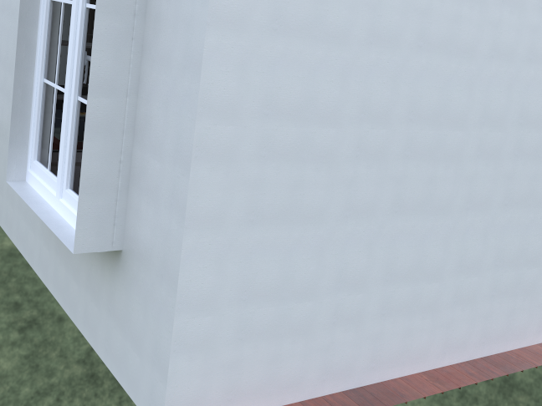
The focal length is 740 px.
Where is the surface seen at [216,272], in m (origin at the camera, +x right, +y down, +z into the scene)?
(-0.26, 0.33, 3.65)

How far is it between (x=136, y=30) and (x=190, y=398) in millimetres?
1858

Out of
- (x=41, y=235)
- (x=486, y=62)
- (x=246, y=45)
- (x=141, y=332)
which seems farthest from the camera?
(x=41, y=235)

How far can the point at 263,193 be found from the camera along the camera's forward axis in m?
3.66

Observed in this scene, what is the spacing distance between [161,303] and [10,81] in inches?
130

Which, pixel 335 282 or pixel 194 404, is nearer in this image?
pixel 194 404

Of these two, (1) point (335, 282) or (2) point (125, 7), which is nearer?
(2) point (125, 7)

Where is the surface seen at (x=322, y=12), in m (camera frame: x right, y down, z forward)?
(0.25, -0.93, 3.54)

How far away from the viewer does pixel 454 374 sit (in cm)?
465

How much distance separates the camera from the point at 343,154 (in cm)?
385

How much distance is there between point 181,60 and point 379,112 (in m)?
1.10

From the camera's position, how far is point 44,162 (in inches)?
209

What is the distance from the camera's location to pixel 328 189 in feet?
12.7

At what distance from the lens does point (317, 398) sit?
421 cm

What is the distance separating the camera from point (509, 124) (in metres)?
4.48

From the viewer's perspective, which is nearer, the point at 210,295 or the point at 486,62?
the point at 210,295

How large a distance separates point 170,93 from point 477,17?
182 centimetres

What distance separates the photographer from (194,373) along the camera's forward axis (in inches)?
147

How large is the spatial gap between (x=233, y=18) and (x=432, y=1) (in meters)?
1.22

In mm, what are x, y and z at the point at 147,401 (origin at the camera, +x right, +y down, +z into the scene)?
(-604, 975, 3881)

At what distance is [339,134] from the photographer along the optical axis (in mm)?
3801

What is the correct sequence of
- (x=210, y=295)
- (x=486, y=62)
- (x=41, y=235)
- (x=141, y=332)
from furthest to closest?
(x=41, y=235) → (x=486, y=62) → (x=141, y=332) → (x=210, y=295)

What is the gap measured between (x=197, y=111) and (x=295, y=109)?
525 mm
